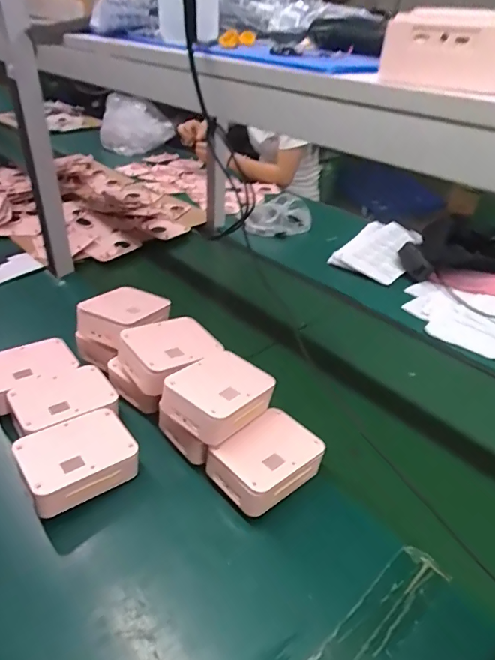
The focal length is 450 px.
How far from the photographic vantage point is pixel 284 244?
4.039 feet

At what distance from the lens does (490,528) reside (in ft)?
1.80

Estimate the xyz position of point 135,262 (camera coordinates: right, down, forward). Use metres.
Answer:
(-0.274, -0.166, 1.097)

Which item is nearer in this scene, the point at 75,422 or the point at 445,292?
the point at 75,422

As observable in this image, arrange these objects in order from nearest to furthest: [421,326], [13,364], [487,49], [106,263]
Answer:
1. [487,49]
2. [13,364]
3. [421,326]
4. [106,263]

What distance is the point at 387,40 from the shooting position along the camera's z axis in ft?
1.13

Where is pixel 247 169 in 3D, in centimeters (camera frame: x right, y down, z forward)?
(-0.1, -53.0, 147.9)

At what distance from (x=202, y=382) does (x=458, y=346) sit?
51.6 centimetres

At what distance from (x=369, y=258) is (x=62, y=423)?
78.2 cm

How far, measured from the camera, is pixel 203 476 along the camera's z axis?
58.2cm

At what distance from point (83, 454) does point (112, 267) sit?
61.0 centimetres

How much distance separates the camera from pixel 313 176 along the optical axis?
65.48 inches

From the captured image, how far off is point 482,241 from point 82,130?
184.7 centimetres

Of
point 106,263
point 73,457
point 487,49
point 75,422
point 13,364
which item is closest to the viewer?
point 487,49

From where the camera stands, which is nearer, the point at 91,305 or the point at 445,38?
the point at 445,38

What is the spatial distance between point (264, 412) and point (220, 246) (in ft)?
2.62

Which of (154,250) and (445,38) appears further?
(154,250)

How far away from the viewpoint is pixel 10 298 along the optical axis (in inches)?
39.51

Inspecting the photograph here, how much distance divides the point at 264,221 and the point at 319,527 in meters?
0.83

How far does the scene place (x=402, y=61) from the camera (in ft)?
1.13

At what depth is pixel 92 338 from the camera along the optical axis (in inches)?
26.93

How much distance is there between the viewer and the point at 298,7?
652 millimetres

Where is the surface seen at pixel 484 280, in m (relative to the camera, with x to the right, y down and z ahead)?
(0.533, -0.111, 1.011)
